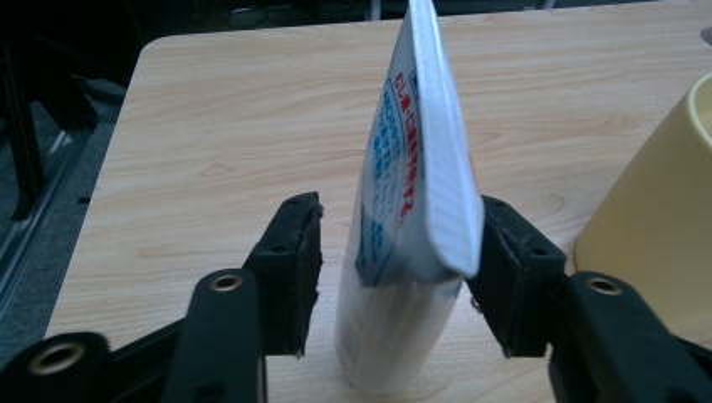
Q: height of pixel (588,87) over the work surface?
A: Approx. 0.0cm.
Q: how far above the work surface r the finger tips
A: Approx. 8.8cm.
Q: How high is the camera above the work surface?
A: Approx. 18.3cm.
